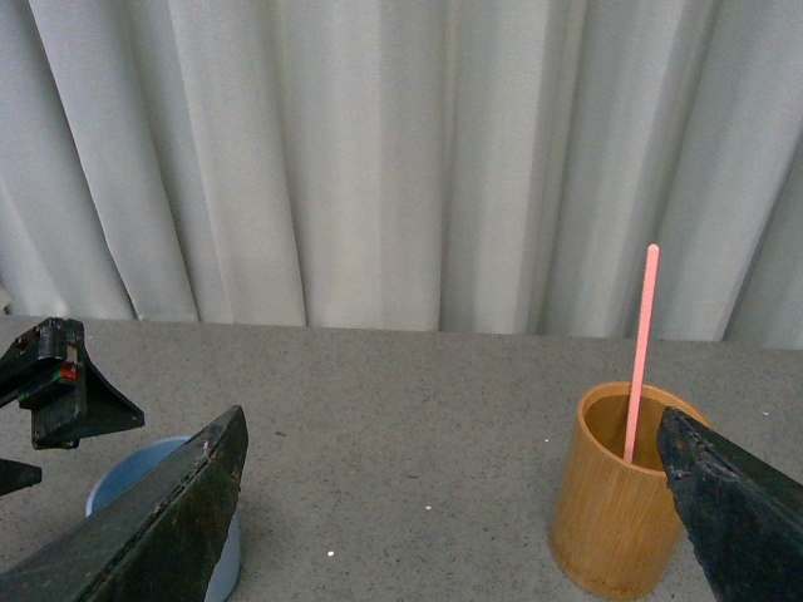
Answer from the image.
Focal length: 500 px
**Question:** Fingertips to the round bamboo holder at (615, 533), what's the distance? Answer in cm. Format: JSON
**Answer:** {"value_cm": 27.4}

